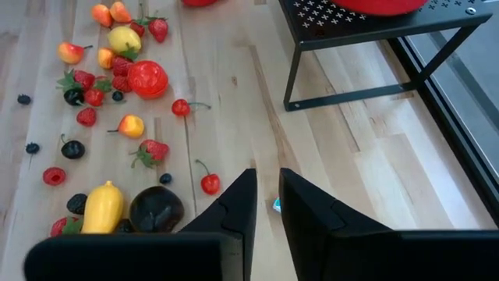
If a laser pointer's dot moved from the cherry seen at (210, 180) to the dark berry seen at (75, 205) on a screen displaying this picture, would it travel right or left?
Left
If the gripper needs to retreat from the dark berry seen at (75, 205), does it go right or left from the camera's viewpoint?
Right
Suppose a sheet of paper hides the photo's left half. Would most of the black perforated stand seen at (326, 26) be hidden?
No
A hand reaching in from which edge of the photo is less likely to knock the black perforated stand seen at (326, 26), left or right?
Left
